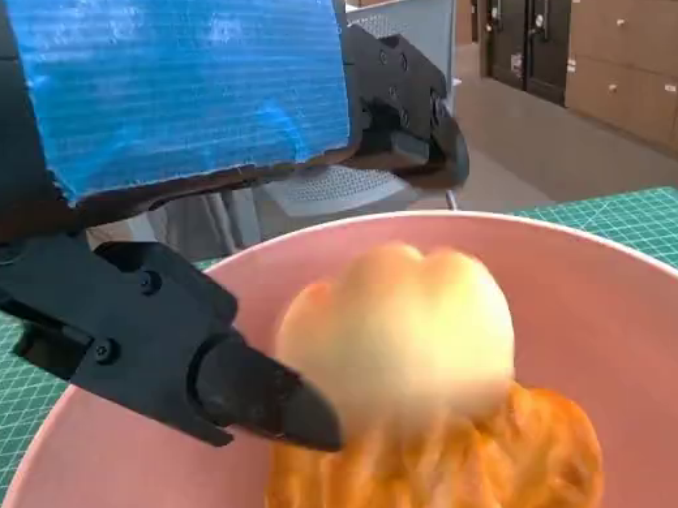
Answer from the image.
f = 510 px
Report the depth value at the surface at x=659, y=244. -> Close to 33.6 cm.
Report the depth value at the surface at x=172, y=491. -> Close to 16.8 cm.
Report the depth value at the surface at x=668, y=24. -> Close to 180.5 cm.
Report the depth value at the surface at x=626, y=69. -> Close to 204.5 cm.
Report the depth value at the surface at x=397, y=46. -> Close to 13.3 cm.
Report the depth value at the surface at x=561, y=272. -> Close to 18.6 cm.
